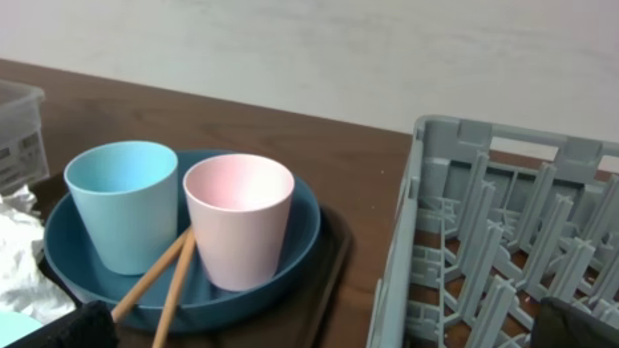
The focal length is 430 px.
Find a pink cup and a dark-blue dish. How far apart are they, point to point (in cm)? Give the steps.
Pink cup: pixel (239, 183), depth ≈ 32.7 cm
Dark-blue dish: pixel (213, 307), depth ≈ 26.6 cm
Offset in the image plane ≈ 7.6 cm
Depth offset = 32.7 − 26.6 = 6.1 cm
Distance = √(offset in the image plane² + depth offset²) = √(7.6² + 6.1²) = 9.7 cm
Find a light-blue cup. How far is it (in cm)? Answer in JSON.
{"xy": [121, 177], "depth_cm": 33.2}
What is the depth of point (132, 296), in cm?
24.4
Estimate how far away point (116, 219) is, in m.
0.284
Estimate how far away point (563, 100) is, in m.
0.522
